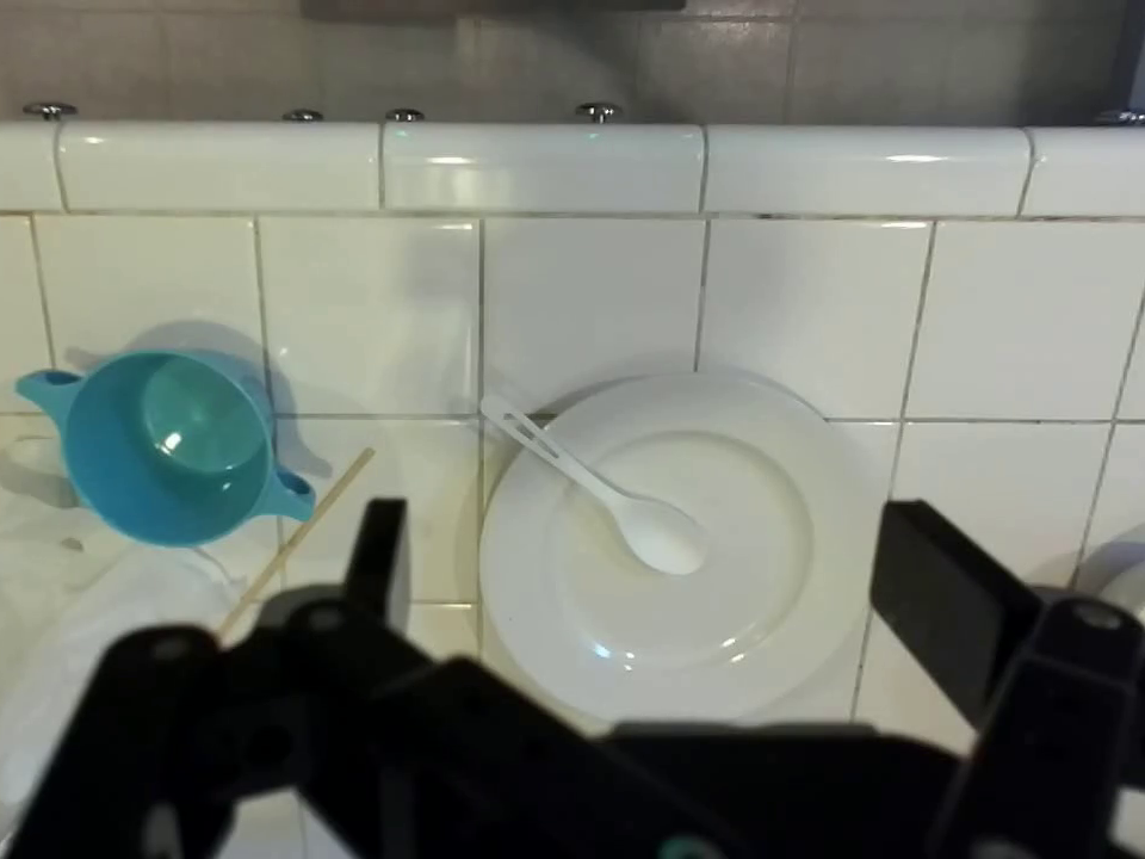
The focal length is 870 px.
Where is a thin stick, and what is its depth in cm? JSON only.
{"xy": [330, 499], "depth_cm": 48.2}
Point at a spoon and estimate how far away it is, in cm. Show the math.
Position in the image: (660, 533)
Endpoints: (482, 401), (700, 565)
Apparent size = √((700 - 482)² + (565 - 401)²) = 273 px
Real size ≈ 15.2 cm
Depth = focal length × real size / apparent size = 870 × 15.2 / 273 = 48.4 cm
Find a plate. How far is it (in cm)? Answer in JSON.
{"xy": [743, 673], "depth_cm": 50.1}
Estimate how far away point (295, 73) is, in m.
1.09
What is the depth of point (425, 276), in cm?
44.1
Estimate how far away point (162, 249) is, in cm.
43.9
